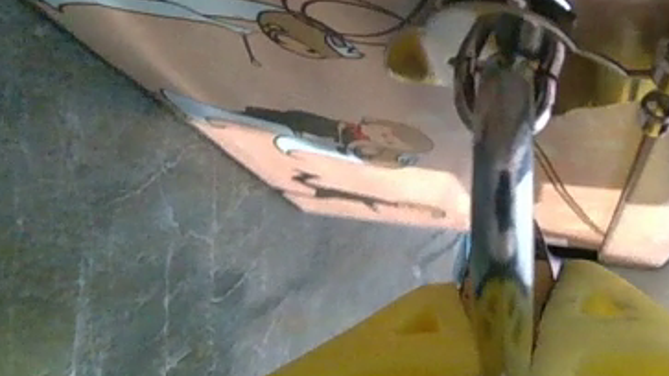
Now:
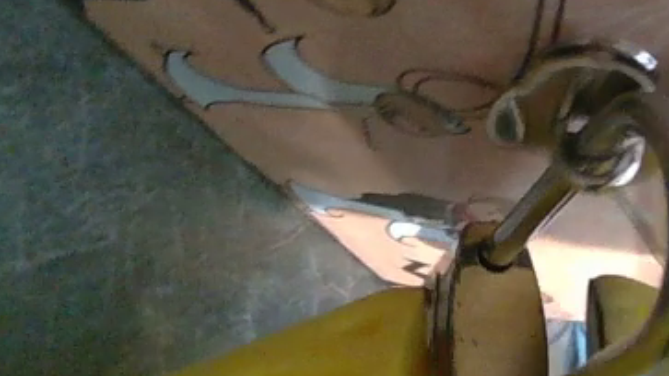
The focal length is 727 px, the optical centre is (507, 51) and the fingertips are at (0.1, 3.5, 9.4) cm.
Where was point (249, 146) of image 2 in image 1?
[113, 51]
